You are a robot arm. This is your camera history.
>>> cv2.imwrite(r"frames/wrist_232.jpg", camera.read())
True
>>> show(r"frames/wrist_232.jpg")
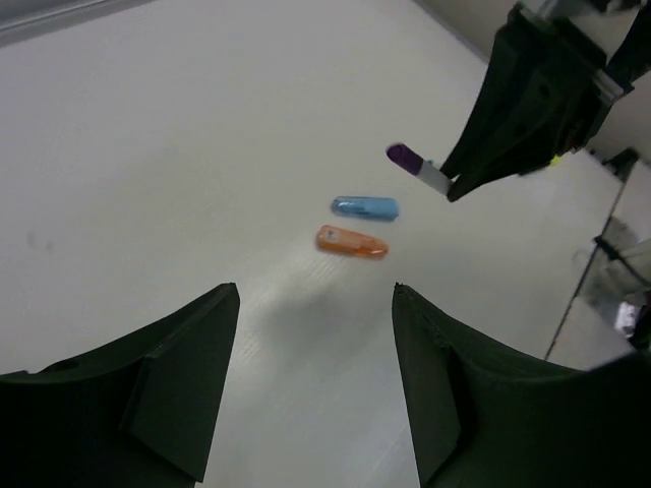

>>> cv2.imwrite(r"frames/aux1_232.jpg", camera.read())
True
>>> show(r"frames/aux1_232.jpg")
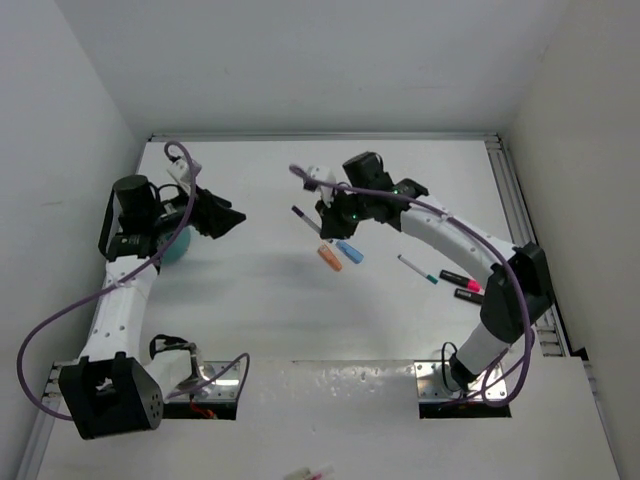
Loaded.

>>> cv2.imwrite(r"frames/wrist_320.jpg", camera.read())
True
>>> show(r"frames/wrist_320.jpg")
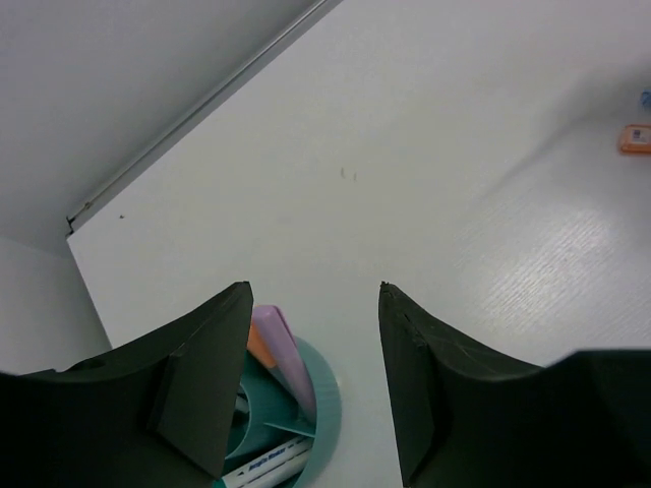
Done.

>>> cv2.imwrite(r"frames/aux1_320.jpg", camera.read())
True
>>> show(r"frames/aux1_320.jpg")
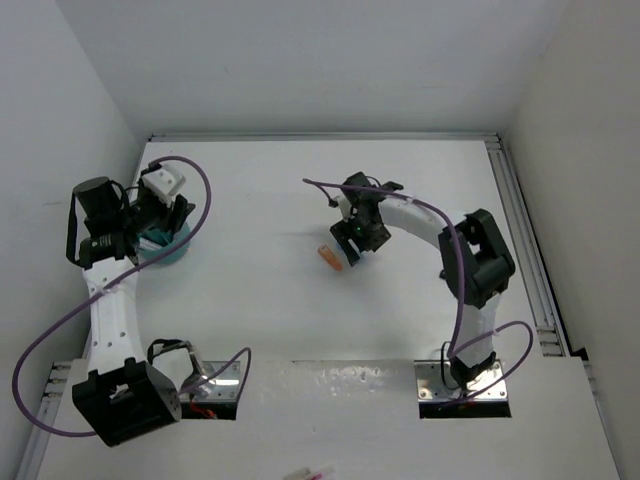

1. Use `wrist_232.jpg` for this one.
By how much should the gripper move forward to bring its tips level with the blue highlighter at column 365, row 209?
Roughly 26.3 centimeters.
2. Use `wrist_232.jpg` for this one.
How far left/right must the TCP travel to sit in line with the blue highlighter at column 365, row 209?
My estimate is 5.3 centimeters to the right.
